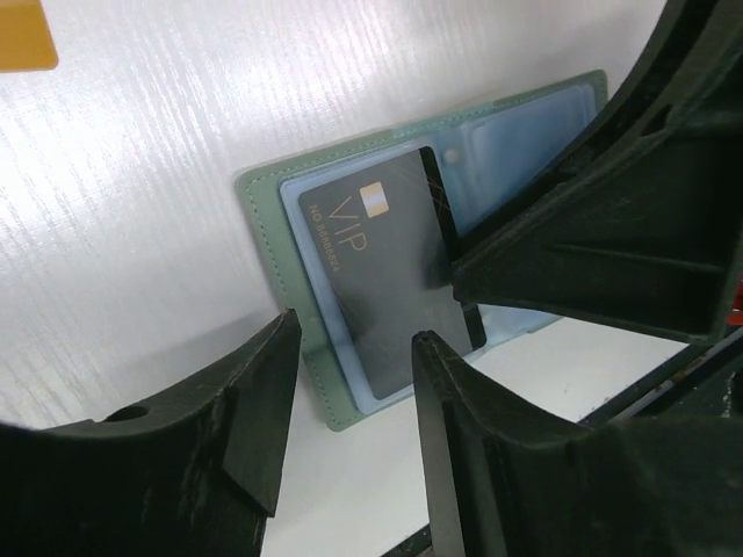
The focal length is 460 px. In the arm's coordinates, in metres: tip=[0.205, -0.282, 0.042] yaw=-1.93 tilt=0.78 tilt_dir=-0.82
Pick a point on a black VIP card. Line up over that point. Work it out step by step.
Black VIP card: pixel (377, 219)
Going straight down, the gripper lands at: (332, 323)
Error right in the picture ≈ 0.019 m
Error up in the picture ≈ 0.038 m
Picture right, in the arm's axes = (cos(yaw), sin(yaw)) = (cos(-1.93), sin(-1.93)) = (-0.352, -0.936)
Picture up, in the arm's axes = (-sin(yaw), cos(yaw)) = (0.936, -0.352)
Move = error right × picture right + error up × picture up = 0.019 × (-0.352, -0.936) + 0.038 × (0.936, -0.352) = (0.029, -0.031) m
New position = tip + move = (0.205, -0.282) + (0.029, -0.031) = (0.234, -0.313) m
Distance to move = √(0.029² + (-0.031)²) = 0.042 m
Lined up already (within 0.02 m)? 0.042 ≥ 0.02, so no
